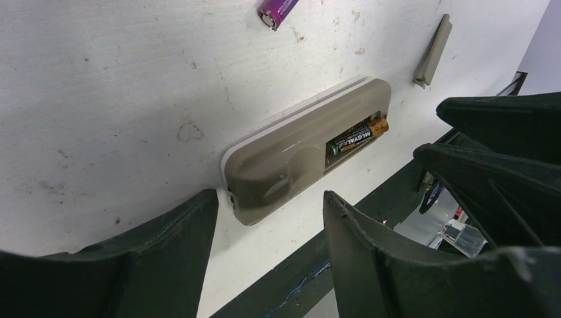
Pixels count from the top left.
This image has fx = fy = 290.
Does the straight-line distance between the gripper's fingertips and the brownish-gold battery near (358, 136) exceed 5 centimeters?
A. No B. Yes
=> B
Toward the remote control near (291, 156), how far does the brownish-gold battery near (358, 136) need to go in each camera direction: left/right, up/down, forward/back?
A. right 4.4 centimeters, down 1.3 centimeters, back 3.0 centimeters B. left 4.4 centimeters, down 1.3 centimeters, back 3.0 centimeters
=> B
